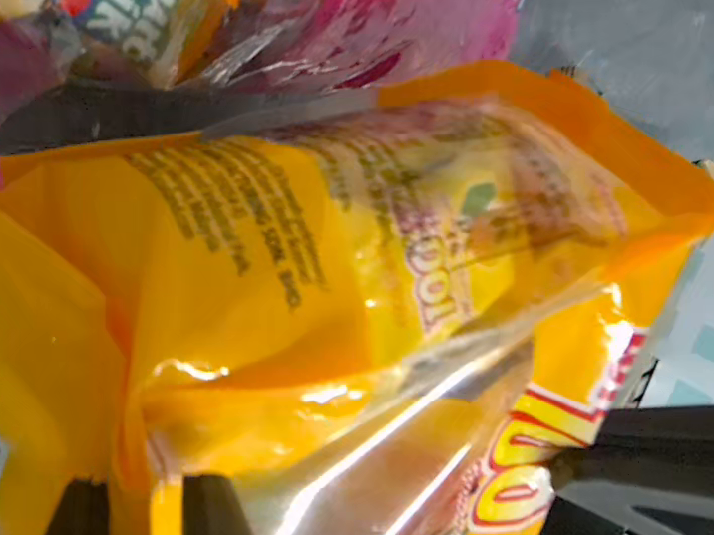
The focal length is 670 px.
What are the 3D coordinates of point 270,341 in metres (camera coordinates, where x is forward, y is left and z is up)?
(0.106, 0.014, -0.010)

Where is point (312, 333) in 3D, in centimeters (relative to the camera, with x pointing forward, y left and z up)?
(11.2, 0.8, -0.9)

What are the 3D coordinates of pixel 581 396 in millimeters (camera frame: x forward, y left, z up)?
(185, -47, -26)

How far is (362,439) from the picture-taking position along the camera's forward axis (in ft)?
0.436

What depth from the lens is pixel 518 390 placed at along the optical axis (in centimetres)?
17.1

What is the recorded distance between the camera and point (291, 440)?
0.116 metres

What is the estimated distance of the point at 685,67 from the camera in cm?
51.1

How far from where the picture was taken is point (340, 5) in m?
0.143

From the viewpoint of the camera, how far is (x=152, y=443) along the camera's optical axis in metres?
0.092

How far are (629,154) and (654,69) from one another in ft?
1.009

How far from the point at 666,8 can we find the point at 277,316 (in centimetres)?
40.4

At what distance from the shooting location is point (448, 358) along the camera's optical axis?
0.137 m

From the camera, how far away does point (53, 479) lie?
0.103 metres

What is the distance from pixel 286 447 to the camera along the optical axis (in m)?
0.116
